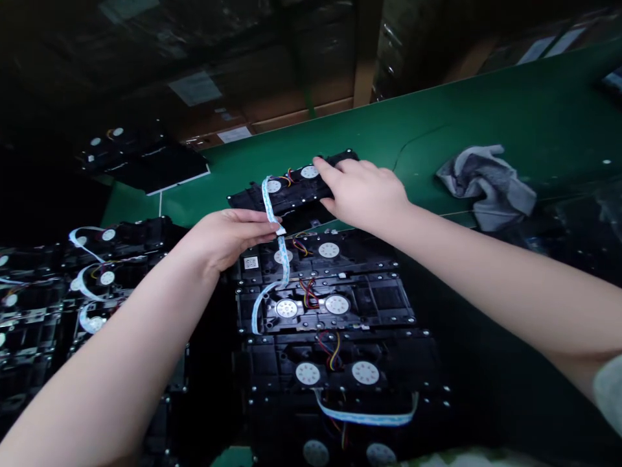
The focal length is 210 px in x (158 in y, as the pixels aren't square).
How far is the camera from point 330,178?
0.757 feet

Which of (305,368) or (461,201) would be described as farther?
(461,201)

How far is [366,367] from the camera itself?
20.1 centimetres

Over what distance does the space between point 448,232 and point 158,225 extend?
15.27 inches

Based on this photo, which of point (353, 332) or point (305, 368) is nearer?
point (305, 368)

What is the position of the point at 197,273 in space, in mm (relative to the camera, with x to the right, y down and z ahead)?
(-104, 48, 178)

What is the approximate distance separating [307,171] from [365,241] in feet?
0.457

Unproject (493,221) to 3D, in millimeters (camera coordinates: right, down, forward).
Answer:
(310, -27, 384)

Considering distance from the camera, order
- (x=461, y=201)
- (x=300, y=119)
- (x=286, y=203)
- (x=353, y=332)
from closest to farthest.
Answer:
(x=353, y=332) < (x=286, y=203) < (x=461, y=201) < (x=300, y=119)

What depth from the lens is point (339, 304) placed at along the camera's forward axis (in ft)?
0.725

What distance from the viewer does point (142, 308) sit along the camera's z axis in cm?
15.0

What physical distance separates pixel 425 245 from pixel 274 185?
0.194 meters

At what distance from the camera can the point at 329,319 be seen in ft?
0.811

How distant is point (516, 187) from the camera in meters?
0.361

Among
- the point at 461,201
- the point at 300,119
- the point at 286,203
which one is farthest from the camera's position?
the point at 300,119

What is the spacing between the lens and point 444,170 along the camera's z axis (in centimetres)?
43.0

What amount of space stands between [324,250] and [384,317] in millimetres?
117

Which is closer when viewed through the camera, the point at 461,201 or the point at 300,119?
the point at 461,201

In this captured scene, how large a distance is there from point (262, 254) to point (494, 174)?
0.406m

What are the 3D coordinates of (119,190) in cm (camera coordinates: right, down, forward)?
(-56.3, -16.7, 55.2)

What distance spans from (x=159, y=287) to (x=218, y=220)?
0.092m

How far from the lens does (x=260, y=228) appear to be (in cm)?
21.1

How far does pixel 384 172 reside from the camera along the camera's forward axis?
23.2 centimetres
